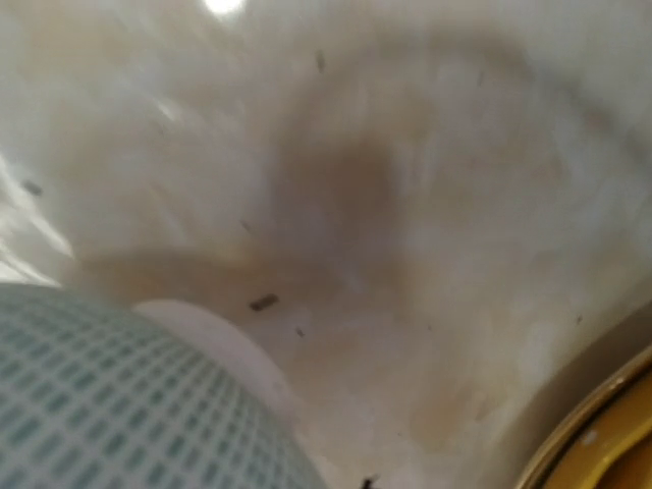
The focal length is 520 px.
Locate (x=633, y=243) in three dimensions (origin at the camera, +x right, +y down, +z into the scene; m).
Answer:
(0.107, 0.000, 0.162)

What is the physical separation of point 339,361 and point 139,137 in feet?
0.298

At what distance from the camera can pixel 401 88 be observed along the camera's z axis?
0.143 m

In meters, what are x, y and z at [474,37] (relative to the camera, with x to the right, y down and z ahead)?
(0.044, -0.060, 0.141)

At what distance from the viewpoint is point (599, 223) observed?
0.520ft

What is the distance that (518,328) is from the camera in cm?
16.5

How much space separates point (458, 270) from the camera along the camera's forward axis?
0.158 meters

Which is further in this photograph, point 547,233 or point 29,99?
point 547,233

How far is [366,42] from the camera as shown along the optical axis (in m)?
0.139

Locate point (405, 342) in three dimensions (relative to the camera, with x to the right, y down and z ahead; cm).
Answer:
(2.7, 3.1, 16.2)

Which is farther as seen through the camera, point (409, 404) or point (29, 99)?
point (409, 404)

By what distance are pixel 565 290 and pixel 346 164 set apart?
0.085 metres

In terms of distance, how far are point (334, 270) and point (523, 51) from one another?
0.087 m

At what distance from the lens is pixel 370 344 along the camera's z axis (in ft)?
0.530

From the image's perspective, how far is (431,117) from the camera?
14.6 centimetres

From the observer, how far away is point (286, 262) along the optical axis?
15.3 cm

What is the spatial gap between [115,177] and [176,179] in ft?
0.059

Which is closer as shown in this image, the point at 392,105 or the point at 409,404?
the point at 392,105

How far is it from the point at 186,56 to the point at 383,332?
100 mm

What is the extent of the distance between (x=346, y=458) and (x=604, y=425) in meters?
0.085

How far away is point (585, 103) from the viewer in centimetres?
14.9
